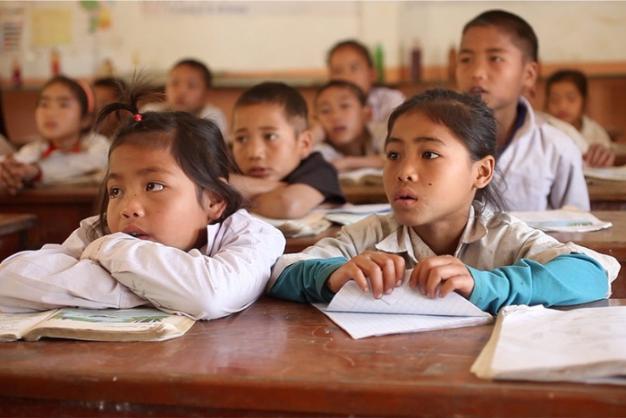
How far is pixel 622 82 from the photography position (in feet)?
18.3

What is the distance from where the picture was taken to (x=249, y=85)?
18.9ft

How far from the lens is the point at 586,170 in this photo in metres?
2.64

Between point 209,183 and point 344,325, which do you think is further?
point 209,183

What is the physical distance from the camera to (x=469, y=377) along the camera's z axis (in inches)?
33.2

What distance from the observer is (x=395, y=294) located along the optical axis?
1.11 meters

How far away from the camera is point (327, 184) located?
234cm

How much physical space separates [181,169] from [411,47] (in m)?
4.48

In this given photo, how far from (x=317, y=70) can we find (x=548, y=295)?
4.78 meters

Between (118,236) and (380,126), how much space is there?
2606 millimetres

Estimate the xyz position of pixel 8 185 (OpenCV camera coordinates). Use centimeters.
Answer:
(-125, -10, 288)

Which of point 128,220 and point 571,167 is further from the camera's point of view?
point 571,167

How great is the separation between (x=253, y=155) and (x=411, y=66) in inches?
132

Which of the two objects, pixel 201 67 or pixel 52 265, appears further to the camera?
pixel 201 67

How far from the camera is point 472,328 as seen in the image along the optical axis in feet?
3.43

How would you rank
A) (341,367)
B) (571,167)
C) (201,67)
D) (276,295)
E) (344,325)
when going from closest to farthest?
1. (341,367)
2. (344,325)
3. (276,295)
4. (571,167)
5. (201,67)

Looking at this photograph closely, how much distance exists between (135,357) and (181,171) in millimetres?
498

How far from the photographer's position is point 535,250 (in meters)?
1.27

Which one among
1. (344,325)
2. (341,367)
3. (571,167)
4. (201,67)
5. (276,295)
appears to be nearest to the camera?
(341,367)

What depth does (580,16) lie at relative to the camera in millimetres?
5398

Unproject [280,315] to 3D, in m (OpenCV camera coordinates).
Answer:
(-0.05, 0.18, 1.16)

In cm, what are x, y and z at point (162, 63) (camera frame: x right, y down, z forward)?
(-125, -120, 581)

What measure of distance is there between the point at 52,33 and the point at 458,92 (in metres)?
5.33
